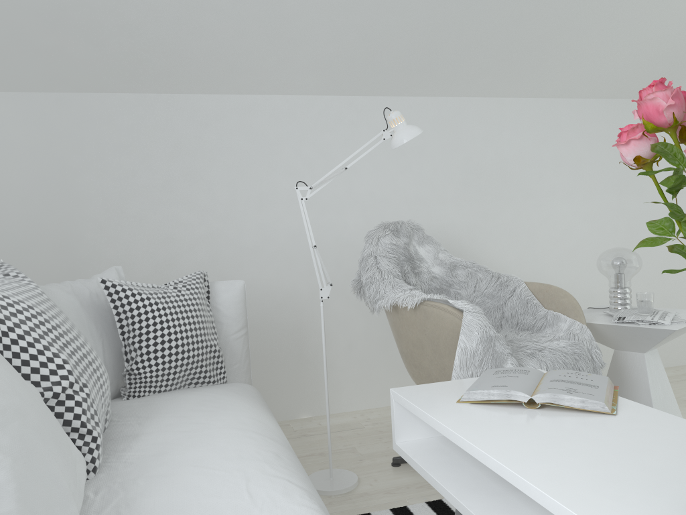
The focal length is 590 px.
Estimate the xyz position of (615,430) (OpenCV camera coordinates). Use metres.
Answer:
(0.53, 0.34, 1.15)

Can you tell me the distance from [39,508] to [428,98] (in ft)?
9.03

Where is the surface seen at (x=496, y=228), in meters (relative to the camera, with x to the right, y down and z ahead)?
(0.85, -0.16, 3.29)

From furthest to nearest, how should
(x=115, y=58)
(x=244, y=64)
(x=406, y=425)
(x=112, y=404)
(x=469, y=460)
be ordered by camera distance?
(x=244, y=64)
(x=115, y=58)
(x=112, y=404)
(x=406, y=425)
(x=469, y=460)

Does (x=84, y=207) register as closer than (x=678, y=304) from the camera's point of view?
Yes

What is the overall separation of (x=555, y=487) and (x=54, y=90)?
103 inches

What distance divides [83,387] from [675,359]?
11.6 feet

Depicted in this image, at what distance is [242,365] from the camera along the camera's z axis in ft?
7.24

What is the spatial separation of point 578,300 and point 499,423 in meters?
2.45

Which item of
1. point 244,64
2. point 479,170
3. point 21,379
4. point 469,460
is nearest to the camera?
point 21,379

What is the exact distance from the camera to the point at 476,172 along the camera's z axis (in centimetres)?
325

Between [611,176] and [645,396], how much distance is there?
1570 mm

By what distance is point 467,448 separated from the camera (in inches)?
44.9

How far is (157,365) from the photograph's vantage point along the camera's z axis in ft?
6.04

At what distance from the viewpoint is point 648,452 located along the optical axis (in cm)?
104

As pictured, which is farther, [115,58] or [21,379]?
[115,58]

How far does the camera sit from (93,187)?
272cm

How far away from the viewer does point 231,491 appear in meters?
1.15

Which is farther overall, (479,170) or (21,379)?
(479,170)

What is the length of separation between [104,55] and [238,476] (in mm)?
2041

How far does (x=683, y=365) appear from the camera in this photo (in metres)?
3.65

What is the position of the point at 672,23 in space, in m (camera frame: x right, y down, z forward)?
(1.68, -1.19, 3.03)

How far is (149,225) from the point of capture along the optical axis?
9.15 ft
